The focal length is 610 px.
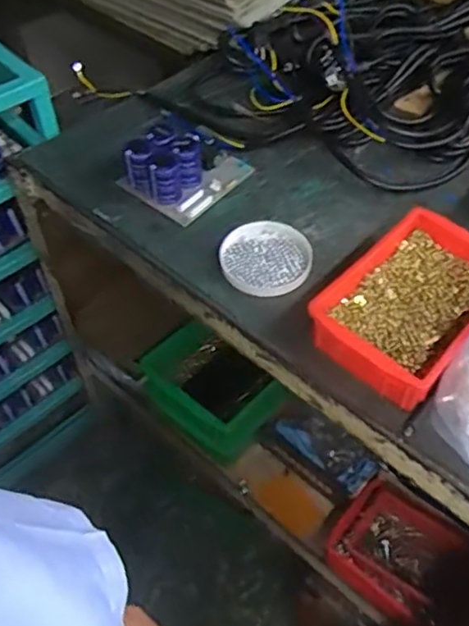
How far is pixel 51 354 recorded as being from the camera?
1.137 meters

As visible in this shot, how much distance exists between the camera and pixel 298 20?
0.943 metres

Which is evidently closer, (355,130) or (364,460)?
(355,130)

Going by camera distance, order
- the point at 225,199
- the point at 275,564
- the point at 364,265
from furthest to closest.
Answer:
the point at 275,564 > the point at 225,199 > the point at 364,265

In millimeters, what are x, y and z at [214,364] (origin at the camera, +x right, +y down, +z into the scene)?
(-29, 84, 1010)

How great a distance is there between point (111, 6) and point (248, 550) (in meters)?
1.068

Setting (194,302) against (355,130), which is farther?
(355,130)

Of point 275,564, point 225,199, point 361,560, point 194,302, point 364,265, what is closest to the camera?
point 364,265

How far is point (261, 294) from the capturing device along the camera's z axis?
66.2 centimetres

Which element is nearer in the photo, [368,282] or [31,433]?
[368,282]

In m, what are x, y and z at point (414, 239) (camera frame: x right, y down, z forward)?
(0.201, -0.082, 0.656)

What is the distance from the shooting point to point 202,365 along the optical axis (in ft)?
3.348

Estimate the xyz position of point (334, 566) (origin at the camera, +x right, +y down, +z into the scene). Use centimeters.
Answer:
(14.4, 35.7, 86.1)

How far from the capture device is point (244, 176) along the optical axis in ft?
2.557

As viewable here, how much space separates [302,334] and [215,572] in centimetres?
80.0

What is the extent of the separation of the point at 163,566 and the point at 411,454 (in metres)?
0.872

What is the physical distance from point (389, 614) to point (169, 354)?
49.1cm

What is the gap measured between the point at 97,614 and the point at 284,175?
0.570 metres

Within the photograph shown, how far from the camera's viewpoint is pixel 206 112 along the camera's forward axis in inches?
33.09

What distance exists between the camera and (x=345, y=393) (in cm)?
58.7

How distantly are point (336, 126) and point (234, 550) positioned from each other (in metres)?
0.867

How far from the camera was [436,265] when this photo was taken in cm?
64.4

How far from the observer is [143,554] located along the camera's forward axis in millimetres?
1285
